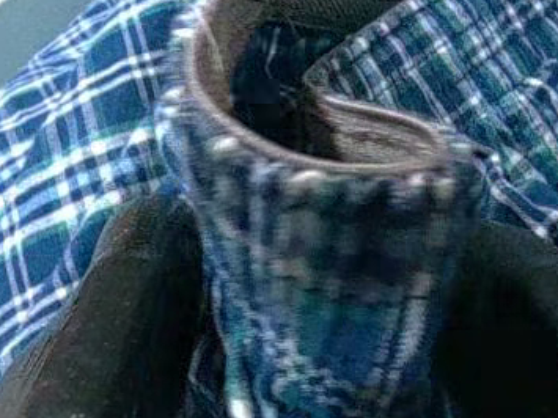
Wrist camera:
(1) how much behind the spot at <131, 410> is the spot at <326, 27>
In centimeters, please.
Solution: 4.5 centimeters
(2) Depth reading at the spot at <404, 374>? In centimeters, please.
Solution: 6.8 centimeters
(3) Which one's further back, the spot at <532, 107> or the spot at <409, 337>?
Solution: The spot at <532, 107>
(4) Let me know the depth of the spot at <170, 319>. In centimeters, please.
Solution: 7.3 centimeters
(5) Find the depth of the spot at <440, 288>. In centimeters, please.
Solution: 6.3 centimeters
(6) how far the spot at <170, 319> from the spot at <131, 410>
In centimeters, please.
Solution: 1.3 centimeters
